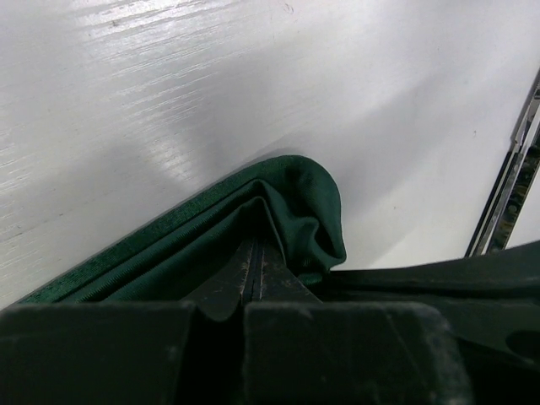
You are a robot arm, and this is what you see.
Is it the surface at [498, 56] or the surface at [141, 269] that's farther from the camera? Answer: The surface at [498, 56]
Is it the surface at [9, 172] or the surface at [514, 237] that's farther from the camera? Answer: The surface at [514, 237]
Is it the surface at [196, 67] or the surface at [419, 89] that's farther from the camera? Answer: The surface at [419, 89]
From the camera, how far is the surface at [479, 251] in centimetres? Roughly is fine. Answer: ~31 cm
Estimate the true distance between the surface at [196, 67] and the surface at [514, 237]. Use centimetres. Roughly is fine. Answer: ~40 cm
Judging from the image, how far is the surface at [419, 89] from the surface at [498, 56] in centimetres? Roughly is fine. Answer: ~8 cm
